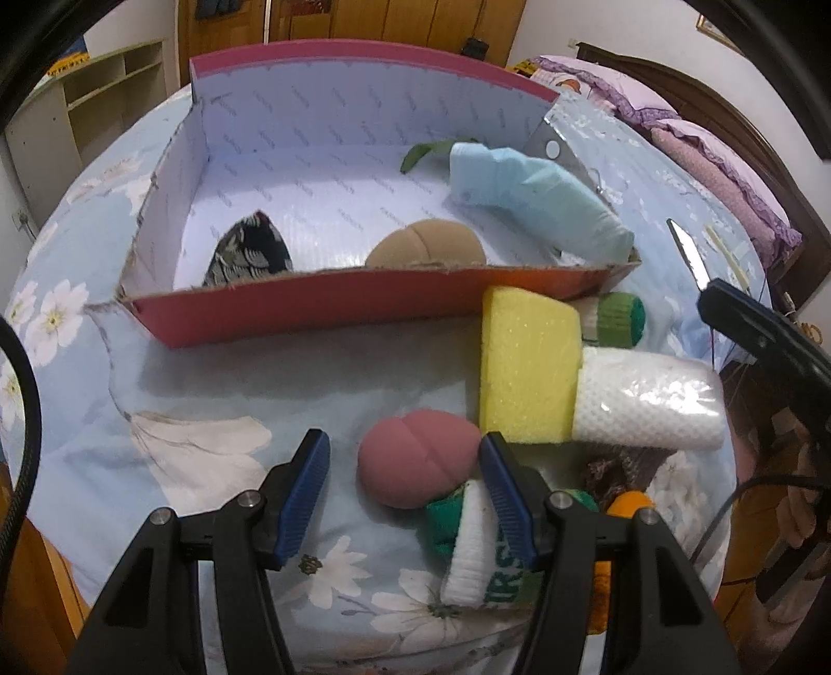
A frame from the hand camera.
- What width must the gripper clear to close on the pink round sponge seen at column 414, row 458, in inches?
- 1.7 in
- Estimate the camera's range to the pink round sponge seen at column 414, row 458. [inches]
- 4.2 in
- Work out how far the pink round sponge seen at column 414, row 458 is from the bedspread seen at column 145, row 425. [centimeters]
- 12.0 cm
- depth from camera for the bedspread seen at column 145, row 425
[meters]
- 0.107 m
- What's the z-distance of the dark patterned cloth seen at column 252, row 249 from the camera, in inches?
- 4.6 in
